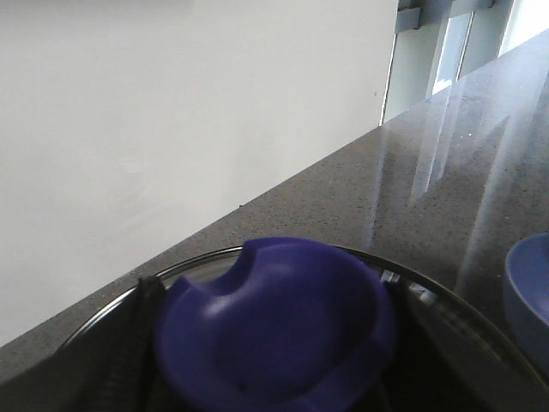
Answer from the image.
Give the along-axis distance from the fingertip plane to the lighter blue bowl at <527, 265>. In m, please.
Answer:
About 0.210 m along the axis.
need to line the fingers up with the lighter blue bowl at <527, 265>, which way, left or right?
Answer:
That's right.
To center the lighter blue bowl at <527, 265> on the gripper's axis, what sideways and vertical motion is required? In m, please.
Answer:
The gripper should go 0.212 m right and 0.112 m down.
